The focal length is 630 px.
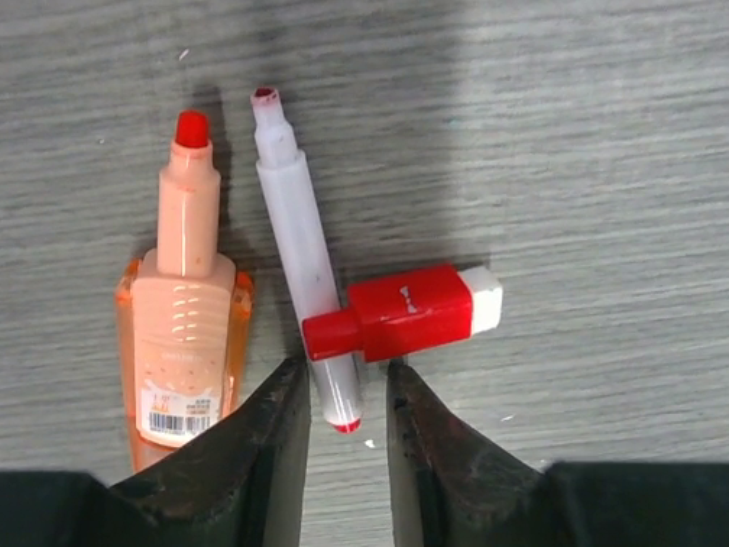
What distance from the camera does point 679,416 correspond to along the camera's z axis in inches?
6.50

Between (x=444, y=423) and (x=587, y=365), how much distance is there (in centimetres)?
6.9

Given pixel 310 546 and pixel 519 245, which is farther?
pixel 310 546

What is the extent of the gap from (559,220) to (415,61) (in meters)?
0.045

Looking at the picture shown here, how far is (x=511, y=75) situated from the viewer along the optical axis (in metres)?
0.110

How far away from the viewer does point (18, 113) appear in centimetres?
11.0

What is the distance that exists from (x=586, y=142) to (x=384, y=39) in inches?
1.69

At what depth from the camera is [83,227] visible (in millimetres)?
124

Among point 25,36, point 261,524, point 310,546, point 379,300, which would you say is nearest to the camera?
point 261,524

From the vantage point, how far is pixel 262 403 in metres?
0.107

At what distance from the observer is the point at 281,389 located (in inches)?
4.51

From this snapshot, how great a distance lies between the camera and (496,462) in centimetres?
8.1

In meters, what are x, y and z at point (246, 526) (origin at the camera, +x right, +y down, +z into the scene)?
(-0.012, 0.025, 0.061)

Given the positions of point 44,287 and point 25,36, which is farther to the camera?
point 44,287

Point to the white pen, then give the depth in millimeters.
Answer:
[300,232], 118 millimeters

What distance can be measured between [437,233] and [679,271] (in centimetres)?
5.5

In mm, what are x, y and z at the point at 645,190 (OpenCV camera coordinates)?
(56, -16, 125)

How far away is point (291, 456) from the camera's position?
3.99 inches
